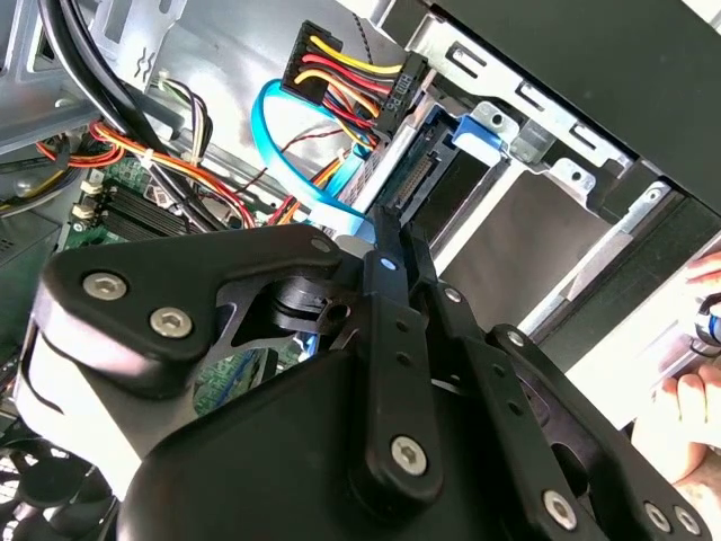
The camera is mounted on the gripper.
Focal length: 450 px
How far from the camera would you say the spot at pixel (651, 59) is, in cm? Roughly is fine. 12 cm
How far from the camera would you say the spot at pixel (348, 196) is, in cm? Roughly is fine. 21 cm
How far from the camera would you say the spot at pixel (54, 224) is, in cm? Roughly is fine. 33 cm
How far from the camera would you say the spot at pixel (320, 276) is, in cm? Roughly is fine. 11 cm
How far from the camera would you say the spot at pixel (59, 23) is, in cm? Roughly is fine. 16 cm
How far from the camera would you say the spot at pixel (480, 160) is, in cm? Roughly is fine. 16 cm
